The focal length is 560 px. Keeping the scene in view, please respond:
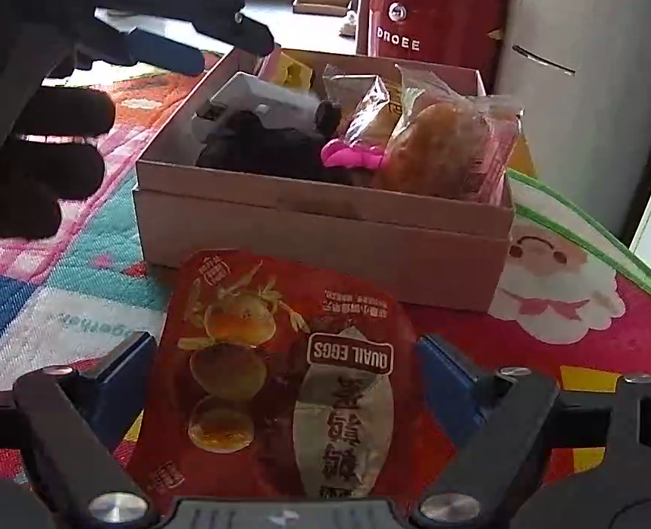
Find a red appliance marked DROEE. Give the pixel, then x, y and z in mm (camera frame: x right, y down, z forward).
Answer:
[429, 31], at (192, -414, 951)

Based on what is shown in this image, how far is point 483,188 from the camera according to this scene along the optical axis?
0.294m

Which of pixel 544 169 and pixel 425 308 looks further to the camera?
pixel 544 169

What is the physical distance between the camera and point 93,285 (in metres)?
0.308

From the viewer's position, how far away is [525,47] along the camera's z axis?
932 mm

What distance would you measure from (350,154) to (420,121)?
41 mm

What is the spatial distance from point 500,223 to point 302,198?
100mm

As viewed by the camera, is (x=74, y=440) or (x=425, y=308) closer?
(x=74, y=440)

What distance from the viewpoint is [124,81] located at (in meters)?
0.525

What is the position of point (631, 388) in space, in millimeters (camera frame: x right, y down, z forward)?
(50, 21, 83)

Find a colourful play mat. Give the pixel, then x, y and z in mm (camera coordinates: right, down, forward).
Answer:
(35, 304), at (-163, 26, 293)

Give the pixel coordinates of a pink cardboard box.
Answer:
(323,228)

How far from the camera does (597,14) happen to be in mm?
815

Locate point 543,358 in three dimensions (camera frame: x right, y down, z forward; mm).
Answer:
(117, 52, 288)

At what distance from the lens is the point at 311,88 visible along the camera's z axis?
1.416 feet

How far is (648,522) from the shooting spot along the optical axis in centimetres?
5.3

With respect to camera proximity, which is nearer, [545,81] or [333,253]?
[333,253]

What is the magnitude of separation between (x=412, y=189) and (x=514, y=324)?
96 mm

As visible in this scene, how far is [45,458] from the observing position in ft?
0.220

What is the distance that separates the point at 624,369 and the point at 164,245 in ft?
0.888

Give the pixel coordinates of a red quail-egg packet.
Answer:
(277, 380)
